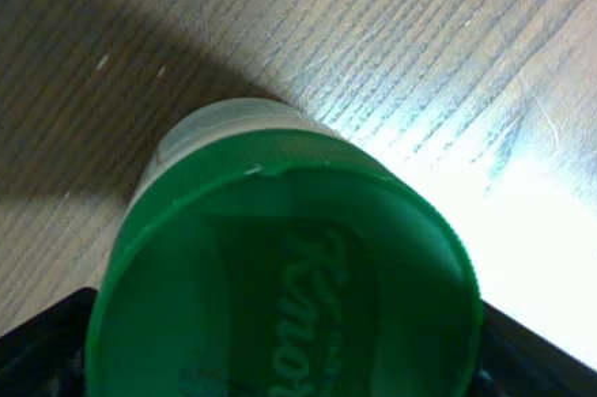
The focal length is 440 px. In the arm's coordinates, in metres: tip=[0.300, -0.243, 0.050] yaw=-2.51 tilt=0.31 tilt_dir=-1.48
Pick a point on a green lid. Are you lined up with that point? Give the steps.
Green lid: at (290, 292)
Where the gripper would land: (263, 312)
Error right in the image: about 0.003 m
Error up in the image: about 0.010 m
Image right, in the arm's axes = (cos(yaw), sin(yaw)) = (cos(-2.51), sin(-2.51)) = (-0.807, -0.590)
Image up, in the arm's axes = (-sin(yaw), cos(yaw)) = (0.590, -0.807)
Move = error right * image right + error up * image up = 0.003 * (-0.807, -0.590) + 0.010 * (0.590, -0.807) = (0.003, -0.010) m
New position = tip + move = (0.300, -0.243) + (0.003, -0.010) = (0.303, -0.253) m
Length of the move = sqrt(0.003^2 + (-0.010)^2) = 0.010 m
Lined up (within 0.02 m)? 0.010 < 0.02, so yes
